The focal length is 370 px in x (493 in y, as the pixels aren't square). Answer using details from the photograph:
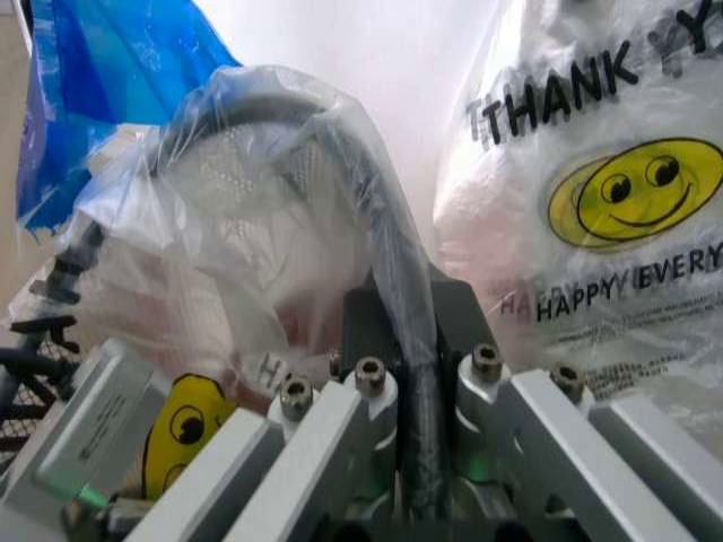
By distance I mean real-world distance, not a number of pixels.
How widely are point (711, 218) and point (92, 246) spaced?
435 millimetres

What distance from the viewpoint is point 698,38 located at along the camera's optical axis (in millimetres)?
280

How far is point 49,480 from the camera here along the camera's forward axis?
12.3cm

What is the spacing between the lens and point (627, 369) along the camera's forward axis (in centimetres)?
32.1

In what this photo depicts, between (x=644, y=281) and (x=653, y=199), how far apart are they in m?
0.05

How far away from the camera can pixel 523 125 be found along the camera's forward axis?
33.2 cm

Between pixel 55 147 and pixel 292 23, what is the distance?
0.40 meters

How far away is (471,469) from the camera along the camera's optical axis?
0.298 ft

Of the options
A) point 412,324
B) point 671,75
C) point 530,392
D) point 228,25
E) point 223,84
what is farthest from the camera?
point 228,25

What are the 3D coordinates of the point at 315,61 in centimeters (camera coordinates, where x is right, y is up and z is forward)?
(-5.6, 21.4, 48.8)

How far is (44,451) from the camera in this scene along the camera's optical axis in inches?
4.87

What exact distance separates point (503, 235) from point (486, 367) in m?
0.29

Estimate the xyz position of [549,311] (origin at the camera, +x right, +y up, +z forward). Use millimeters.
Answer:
(178, -25, 338)

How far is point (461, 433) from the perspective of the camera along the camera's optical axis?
89 millimetres

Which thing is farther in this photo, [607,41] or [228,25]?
[228,25]

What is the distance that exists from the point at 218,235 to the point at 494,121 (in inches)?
11.00

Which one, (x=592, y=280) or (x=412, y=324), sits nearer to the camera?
(x=412, y=324)

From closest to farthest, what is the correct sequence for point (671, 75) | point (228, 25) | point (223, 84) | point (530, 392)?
point (530, 392), point (223, 84), point (671, 75), point (228, 25)

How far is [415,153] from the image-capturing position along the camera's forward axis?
0.44 metres

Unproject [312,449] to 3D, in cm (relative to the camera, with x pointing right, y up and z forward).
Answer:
(-0.8, -2.4, 6.6)

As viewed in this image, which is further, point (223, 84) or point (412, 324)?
point (223, 84)

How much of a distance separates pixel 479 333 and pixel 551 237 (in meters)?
0.28

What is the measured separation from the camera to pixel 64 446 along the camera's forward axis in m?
0.12
